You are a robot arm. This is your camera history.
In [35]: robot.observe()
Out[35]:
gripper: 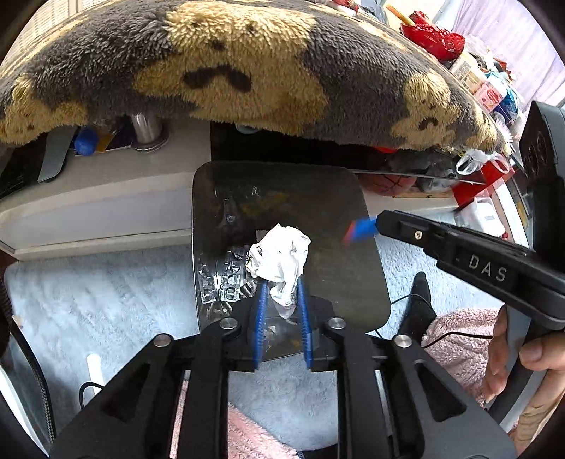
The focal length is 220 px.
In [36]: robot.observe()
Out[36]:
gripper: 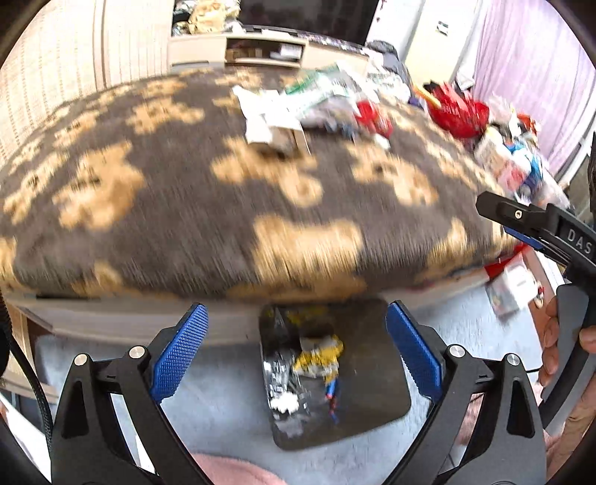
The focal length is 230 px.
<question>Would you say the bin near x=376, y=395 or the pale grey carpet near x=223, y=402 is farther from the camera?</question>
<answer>the pale grey carpet</answer>
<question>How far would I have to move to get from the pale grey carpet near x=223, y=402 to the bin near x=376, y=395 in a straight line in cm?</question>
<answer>30.5 cm</answer>
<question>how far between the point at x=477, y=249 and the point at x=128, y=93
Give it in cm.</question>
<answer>65.5 cm</answer>
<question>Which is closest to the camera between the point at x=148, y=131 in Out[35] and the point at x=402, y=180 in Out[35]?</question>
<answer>the point at x=148, y=131 in Out[35]</answer>
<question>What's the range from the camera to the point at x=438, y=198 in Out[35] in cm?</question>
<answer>61.7 cm</answer>
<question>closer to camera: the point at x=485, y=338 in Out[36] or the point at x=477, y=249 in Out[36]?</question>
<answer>the point at x=477, y=249 in Out[36]</answer>
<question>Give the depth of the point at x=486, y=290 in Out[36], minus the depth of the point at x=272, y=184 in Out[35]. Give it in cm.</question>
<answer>48.1 cm</answer>
